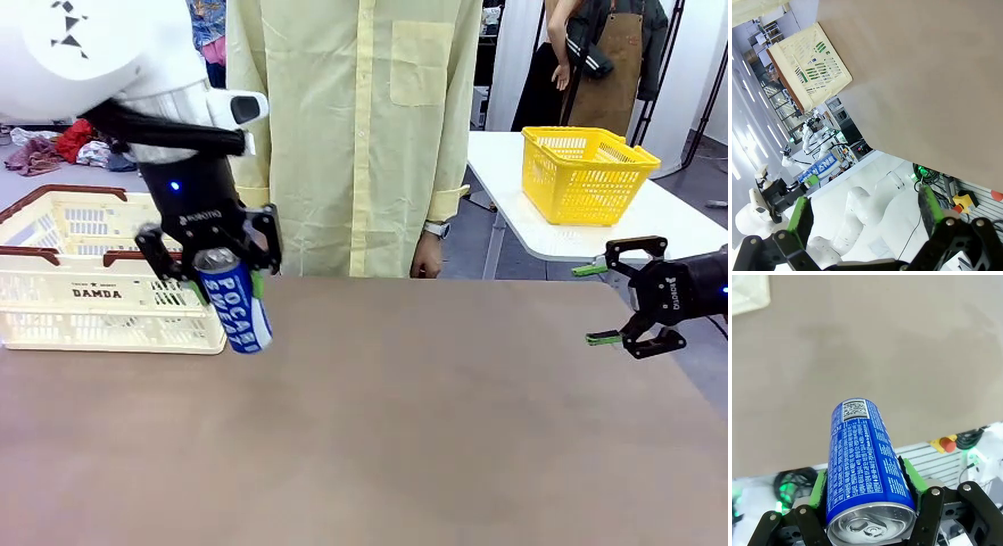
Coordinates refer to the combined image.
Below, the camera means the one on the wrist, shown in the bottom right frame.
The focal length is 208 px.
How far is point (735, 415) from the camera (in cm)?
38.1
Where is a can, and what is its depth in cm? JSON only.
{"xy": [864, 458], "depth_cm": 13.2}
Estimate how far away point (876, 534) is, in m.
0.107
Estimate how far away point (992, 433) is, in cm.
66.7
